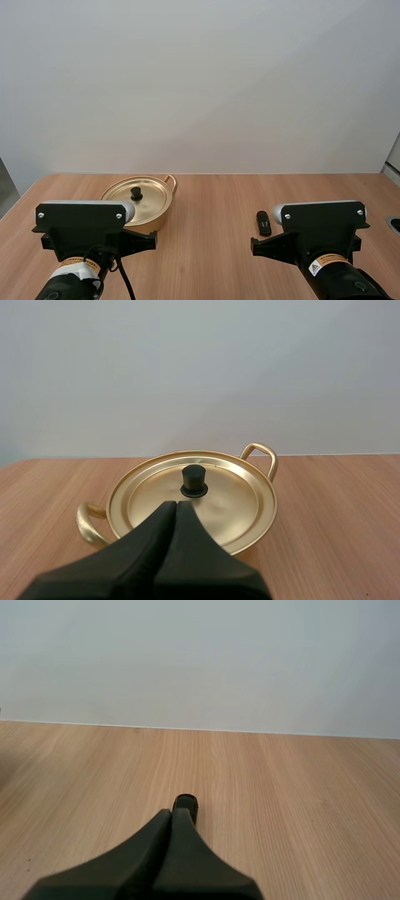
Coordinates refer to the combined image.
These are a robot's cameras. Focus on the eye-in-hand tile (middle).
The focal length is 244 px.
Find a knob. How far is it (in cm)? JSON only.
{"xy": [194, 480], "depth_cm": 22.7}
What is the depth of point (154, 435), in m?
0.42
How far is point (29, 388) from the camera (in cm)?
37.7
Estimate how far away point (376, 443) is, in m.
0.43
